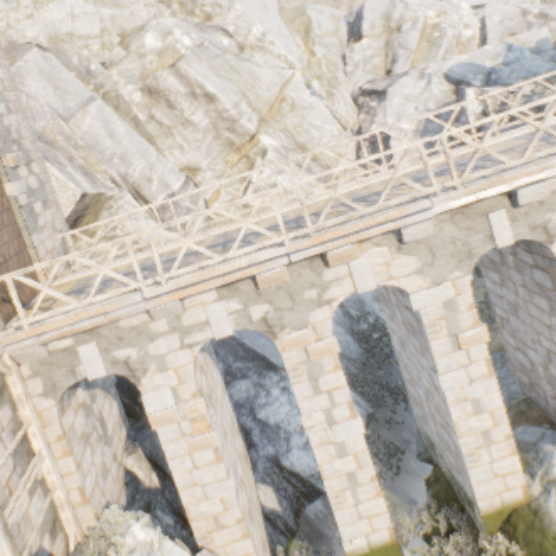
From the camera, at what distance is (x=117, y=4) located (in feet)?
92.3

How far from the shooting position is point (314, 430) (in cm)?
1229

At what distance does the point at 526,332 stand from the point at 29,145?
14753 mm

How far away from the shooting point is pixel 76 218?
18102mm

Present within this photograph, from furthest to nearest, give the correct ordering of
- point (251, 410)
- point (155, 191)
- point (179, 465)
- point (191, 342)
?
point (155, 191) → point (251, 410) → point (179, 465) → point (191, 342)

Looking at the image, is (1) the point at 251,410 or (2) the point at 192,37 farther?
(2) the point at 192,37

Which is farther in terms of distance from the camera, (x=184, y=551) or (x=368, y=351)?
(x=368, y=351)

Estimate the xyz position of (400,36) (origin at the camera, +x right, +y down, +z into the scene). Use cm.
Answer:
(706, -1416, 3023)

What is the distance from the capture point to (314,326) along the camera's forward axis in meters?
11.7

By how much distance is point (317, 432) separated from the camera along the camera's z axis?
40.5 feet

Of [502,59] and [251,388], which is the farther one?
[502,59]

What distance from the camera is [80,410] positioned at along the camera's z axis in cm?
1292

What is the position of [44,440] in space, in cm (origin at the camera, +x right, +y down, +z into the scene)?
(-493, 329, 1159)

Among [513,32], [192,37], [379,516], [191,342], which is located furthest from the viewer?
[513,32]

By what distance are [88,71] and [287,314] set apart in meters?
18.4

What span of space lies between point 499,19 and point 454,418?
28.5 m

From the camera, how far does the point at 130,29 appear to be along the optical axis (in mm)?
25531

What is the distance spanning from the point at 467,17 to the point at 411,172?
2259cm

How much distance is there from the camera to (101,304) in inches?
429

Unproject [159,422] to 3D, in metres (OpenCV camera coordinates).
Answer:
(-2.56, 2.90, 11.82)

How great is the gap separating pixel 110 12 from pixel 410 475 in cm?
2412

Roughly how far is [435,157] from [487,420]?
650 centimetres

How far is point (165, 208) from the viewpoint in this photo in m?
22.3
